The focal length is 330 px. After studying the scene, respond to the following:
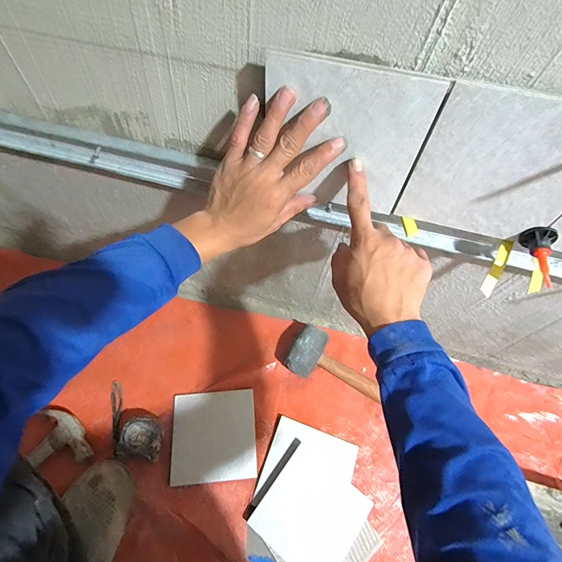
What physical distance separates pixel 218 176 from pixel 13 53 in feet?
0.915

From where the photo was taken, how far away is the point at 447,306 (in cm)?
55.0

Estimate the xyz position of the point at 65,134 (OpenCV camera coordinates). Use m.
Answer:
(-0.290, -0.197, 0.443)

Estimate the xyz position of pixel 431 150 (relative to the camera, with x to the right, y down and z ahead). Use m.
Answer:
(0.138, -0.120, 0.303)

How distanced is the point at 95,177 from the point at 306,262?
361mm

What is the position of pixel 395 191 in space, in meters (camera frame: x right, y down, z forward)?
(0.122, -0.095, 0.350)

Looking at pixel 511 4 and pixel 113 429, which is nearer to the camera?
pixel 511 4

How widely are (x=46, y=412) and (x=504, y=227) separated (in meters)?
0.771

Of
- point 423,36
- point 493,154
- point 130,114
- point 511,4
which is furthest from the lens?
point 130,114

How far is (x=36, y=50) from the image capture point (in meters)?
0.357

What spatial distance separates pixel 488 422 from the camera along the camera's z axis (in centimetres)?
64.5

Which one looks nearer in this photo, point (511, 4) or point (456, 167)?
point (511, 4)

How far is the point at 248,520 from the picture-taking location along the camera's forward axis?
20.97 inches

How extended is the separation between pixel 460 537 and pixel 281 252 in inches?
16.69

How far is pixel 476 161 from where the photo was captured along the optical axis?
0.983 ft

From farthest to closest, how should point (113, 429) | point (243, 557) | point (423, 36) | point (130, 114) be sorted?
1. point (113, 429)
2. point (243, 557)
3. point (130, 114)
4. point (423, 36)

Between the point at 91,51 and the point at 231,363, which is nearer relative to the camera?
the point at 91,51

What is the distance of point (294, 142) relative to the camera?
0.307 metres

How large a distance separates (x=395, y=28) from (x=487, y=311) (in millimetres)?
443

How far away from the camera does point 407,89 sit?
26.5cm

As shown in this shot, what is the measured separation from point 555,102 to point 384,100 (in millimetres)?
123

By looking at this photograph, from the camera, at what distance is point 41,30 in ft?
1.092

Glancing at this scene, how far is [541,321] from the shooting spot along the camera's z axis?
510 mm
